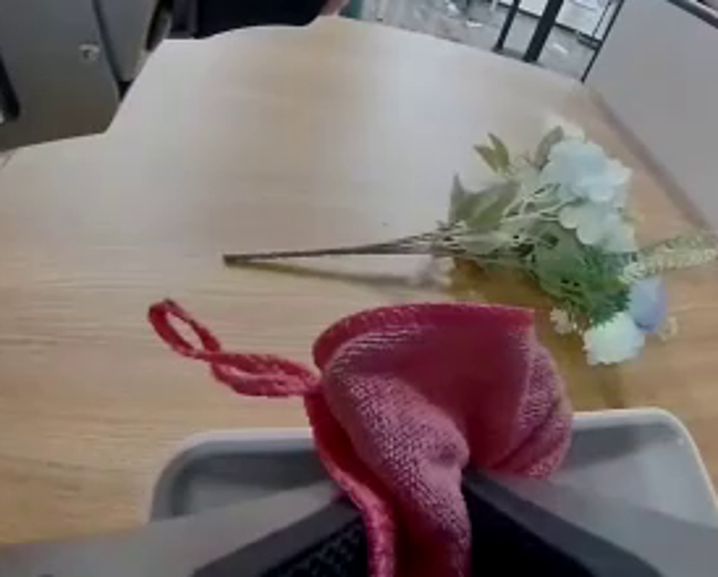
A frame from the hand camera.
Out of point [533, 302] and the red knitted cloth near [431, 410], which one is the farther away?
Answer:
I think point [533, 302].
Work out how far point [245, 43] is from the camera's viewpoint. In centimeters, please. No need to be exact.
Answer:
Depth: 51 centimeters.
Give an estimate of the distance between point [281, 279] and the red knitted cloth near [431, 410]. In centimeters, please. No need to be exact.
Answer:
I get 19 centimeters.
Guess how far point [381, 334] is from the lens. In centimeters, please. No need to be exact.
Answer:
It's roughly 10 centimeters from the lens.
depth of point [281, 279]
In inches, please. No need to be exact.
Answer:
11 inches or so.
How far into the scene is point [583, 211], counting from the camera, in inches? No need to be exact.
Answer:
Approximately 10 inches.
